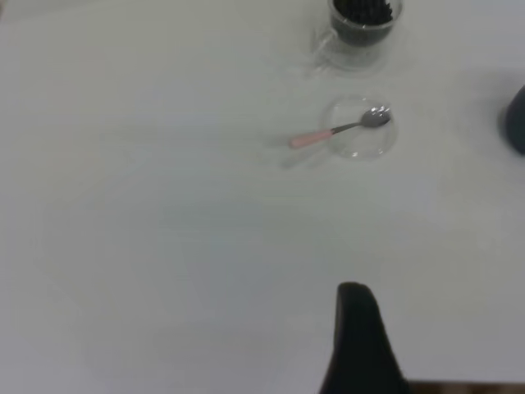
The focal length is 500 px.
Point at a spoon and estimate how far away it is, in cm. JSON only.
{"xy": [376, 116], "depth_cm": 59.1}
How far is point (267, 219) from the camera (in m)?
0.529
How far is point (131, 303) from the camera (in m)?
0.484
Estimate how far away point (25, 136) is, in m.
0.554
